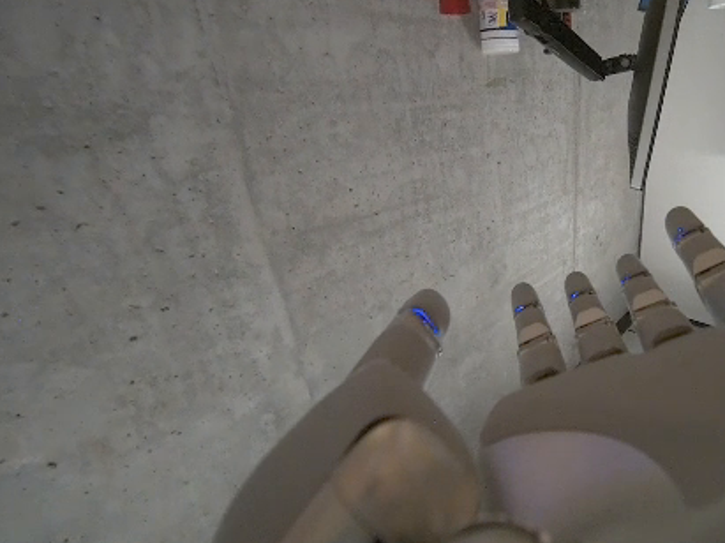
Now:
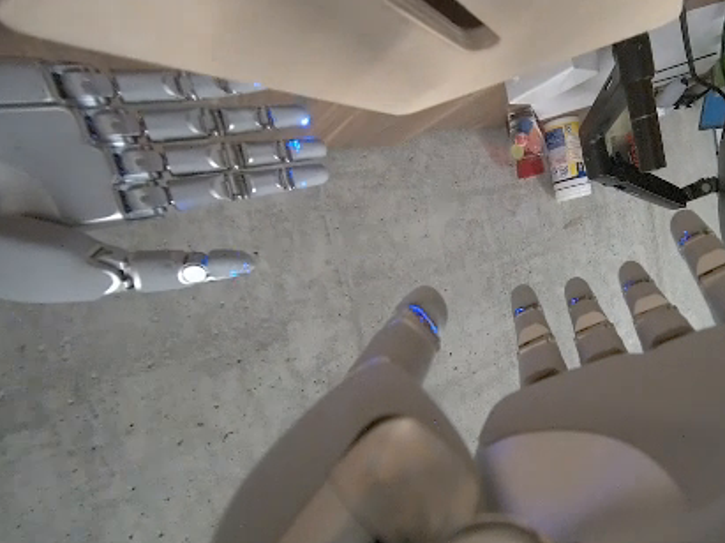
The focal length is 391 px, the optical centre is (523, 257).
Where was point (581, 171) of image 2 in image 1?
[509, 23]
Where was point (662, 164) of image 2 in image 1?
[574, 3]
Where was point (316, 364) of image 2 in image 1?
[191, 169]
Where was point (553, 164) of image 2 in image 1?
[481, 8]
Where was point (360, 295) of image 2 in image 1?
[244, 104]
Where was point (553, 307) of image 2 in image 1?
[465, 166]
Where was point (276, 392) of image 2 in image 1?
[140, 190]
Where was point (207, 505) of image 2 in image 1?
[61, 293]
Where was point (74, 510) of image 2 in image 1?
out of view
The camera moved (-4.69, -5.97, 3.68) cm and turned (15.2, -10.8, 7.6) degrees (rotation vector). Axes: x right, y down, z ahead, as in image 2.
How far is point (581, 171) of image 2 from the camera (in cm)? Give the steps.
In image 1: (509, 23)
Lens distortion: small, but non-square pixels can throw off triangulation
Depth: about 108.9 cm
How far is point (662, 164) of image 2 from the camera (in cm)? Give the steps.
In image 1: (574, 3)
Lens distortion: small, but non-square pixels can throw off triangulation
Depth: about 51.4 cm
